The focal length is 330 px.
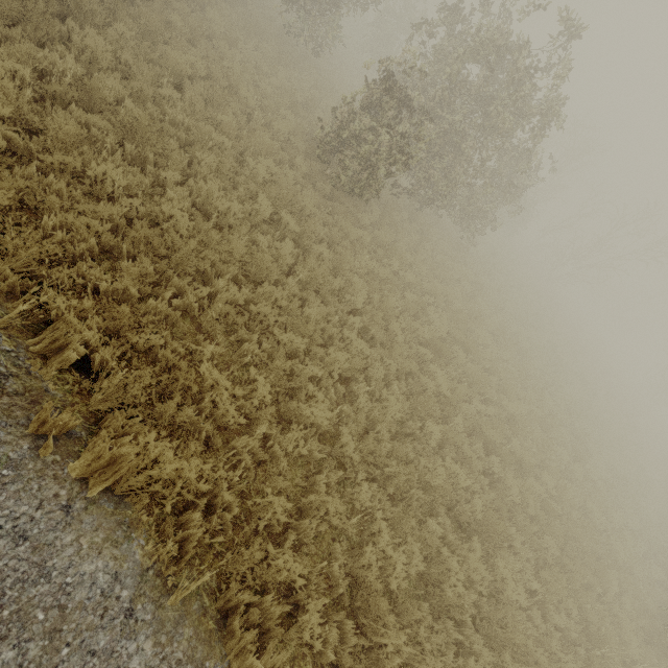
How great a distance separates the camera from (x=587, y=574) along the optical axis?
8117mm

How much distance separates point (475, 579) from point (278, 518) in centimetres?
387

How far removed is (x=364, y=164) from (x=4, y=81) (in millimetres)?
7965

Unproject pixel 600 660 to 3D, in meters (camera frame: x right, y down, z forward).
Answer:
(5.11, 6.25, 6.40)

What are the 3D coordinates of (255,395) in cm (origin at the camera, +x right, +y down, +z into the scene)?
(-115, 89, 488)

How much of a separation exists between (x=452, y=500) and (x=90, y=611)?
20.1 feet

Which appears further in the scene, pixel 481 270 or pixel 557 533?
pixel 481 270

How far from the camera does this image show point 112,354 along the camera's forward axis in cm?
394

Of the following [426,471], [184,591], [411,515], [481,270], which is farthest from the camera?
[481,270]

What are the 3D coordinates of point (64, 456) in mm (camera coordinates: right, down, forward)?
(-2480, 1127, 3070)

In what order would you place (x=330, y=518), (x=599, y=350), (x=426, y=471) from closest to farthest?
(x=330, y=518)
(x=426, y=471)
(x=599, y=350)

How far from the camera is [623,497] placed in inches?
553

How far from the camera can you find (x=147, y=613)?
2.83 meters

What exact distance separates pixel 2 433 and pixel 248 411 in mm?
2502

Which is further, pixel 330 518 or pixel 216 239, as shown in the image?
pixel 216 239

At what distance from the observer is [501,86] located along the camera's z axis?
1180 cm

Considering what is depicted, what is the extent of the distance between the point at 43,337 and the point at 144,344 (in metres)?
0.99

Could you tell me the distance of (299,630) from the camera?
144 inches

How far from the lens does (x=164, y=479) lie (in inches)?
138

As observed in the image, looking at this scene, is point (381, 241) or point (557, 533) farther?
point (381, 241)

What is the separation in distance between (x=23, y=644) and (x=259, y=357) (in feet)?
12.2

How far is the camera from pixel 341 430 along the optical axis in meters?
5.88

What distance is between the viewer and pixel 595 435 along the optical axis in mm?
16156
